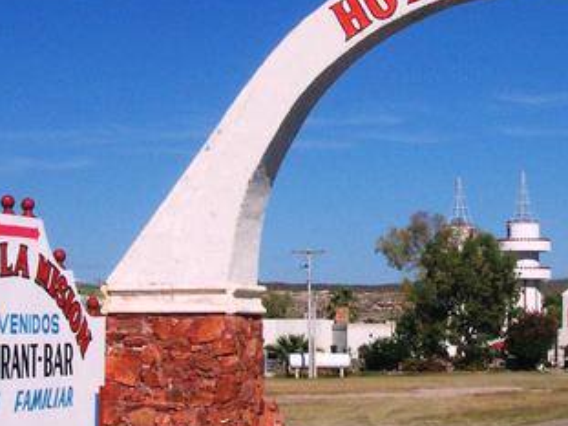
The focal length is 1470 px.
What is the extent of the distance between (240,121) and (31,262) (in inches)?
118

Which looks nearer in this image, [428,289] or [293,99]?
[293,99]

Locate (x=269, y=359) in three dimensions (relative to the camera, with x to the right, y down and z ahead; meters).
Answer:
(-0.73, 7.61, 77.33)

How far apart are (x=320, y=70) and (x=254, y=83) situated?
0.77 meters

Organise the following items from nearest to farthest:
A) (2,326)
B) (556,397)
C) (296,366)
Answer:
(2,326)
(556,397)
(296,366)

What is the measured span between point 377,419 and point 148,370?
15.5 m

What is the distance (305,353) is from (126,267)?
58027 millimetres

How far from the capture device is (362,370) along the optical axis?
254 ft

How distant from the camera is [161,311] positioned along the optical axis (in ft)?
54.7

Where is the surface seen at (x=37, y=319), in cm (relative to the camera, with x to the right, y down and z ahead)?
(-245, 106, 1507)

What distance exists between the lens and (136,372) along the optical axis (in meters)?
16.7

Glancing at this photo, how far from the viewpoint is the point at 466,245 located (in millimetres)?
77008

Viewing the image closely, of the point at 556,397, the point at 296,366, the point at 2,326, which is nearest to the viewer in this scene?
the point at 2,326

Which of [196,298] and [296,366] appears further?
[296,366]

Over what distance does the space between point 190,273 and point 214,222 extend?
63 cm

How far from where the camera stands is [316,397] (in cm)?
4382

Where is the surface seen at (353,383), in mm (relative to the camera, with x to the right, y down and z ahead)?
(2731, 6654, 57850)

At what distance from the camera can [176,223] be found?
1674 centimetres

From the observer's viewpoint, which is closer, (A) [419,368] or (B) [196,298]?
(B) [196,298]

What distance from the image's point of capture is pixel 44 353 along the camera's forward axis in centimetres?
1515

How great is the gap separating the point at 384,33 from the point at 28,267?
187 inches

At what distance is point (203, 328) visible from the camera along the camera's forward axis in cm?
1651

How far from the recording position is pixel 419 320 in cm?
7704
